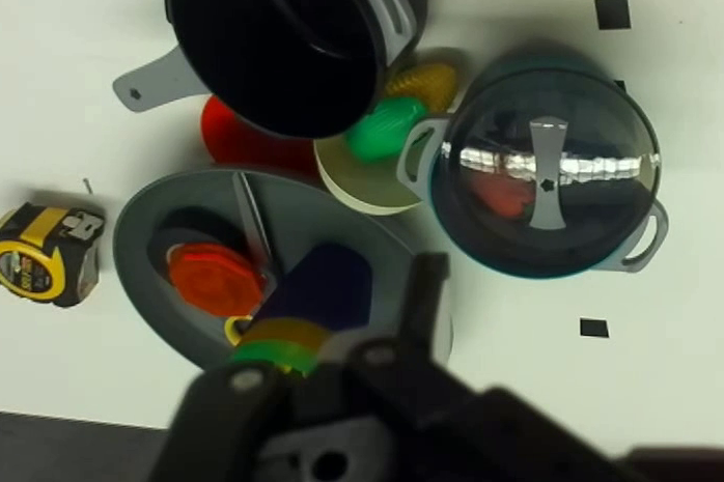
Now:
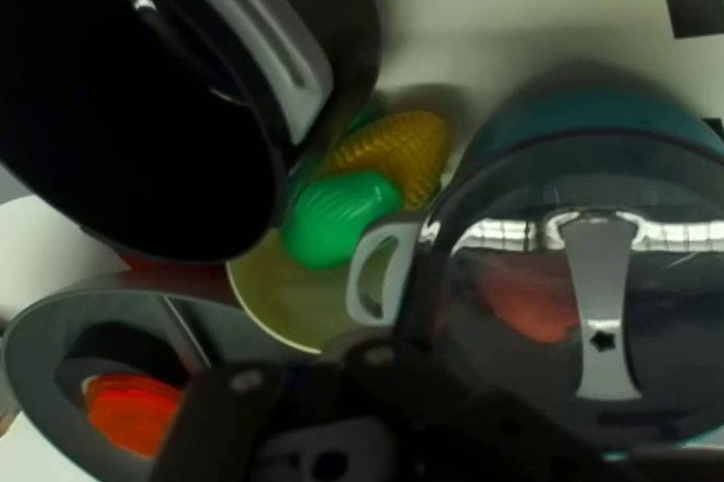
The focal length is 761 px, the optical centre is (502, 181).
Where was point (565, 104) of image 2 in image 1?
[532, 63]
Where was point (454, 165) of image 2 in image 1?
[461, 96]
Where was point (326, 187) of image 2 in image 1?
[382, 104]
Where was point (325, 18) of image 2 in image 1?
out of view
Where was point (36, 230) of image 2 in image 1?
[147, 136]
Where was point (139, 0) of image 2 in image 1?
out of view
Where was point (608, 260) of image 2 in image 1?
[553, 141]
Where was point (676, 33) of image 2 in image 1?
[600, 26]
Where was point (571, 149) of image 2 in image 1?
[537, 79]
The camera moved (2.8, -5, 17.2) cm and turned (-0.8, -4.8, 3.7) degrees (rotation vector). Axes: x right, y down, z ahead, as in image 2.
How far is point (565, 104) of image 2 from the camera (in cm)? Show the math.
Match in image 1: (532, 63)
Lens distortion: small
Corrected for the turn = (532, 63) rotated by (0.8, 4.8, -3.7) degrees = (588, 48)
Shift in y = 48 - 104 = -56 px
Pixels from centre = 48 - 181 = -133 px
Depth = (focal length * move down - pixels from centre * move ahead) / shift = (761 * (-5) - (-133) * 17.2) / (-56) = (-3805 - (-2287.6)) / (-56) = -1517.4 / (-56) = 27.1 cm
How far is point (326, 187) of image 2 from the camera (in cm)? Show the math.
Match in image 1: (382, 104)
Lens distortion: small
Corrected for the turn = (382, 104) rotated by (0.8, 4.8, -3.7) degrees = (441, 100)
Shift in x = 441 - 326 = 115 px
Pixels from centre = 441 - 502 = -61 px
Depth = (focal length * move right - pixels from centre * move ahead) / shift = (761 * 2.8 - (-61) * 17.2) / 115 = (2130.8 - (-1049.2)) / 115 = 3180 / 115 = 27.7 cm
